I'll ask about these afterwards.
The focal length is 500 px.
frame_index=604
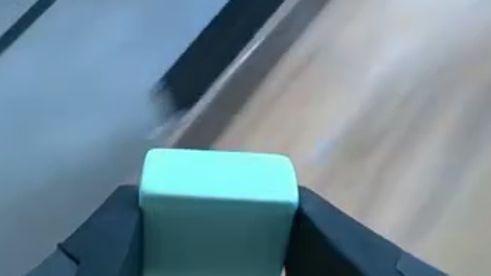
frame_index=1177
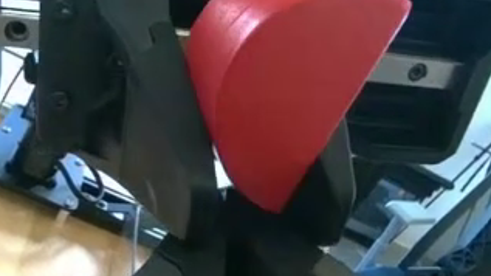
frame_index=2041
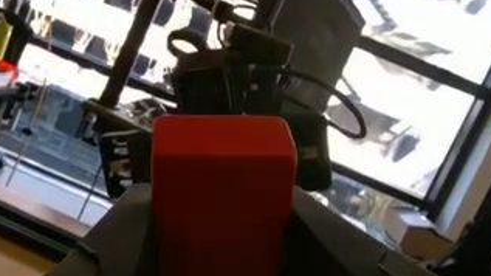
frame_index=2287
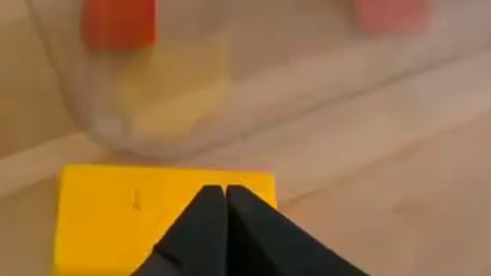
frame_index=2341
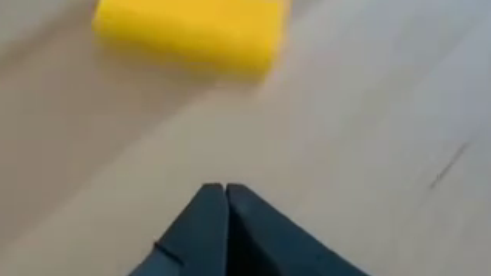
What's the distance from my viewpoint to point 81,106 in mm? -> 159
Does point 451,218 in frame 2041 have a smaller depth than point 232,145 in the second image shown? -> no
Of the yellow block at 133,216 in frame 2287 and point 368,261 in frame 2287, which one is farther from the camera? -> point 368,261 in frame 2287
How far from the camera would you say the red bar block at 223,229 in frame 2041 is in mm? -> 90
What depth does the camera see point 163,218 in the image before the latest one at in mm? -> 135
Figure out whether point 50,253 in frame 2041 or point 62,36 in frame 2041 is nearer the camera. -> point 50,253 in frame 2041
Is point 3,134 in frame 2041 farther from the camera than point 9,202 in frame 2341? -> yes
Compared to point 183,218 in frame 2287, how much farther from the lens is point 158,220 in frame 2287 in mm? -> 48
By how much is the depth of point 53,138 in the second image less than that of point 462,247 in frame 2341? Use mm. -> 40
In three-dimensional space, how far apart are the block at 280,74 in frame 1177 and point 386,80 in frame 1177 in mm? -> 90
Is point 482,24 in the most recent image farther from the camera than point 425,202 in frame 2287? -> yes
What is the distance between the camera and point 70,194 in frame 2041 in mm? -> 3064
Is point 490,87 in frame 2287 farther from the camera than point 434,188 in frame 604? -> no
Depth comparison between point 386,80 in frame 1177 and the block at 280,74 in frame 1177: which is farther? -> point 386,80 in frame 1177
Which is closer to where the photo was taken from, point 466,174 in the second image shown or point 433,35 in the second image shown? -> point 433,35 in the second image shown
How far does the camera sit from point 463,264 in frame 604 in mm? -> 394
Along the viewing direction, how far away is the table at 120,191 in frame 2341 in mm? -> 153
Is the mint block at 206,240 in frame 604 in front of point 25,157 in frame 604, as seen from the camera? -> yes
